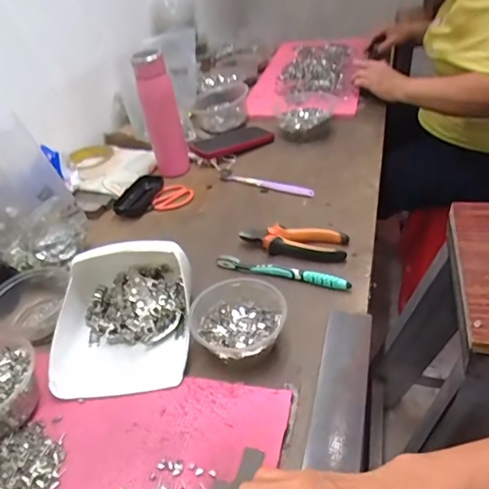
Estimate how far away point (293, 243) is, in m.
0.641
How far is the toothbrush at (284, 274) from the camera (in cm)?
60.7
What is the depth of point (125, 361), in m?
0.492
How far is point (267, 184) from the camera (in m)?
0.798
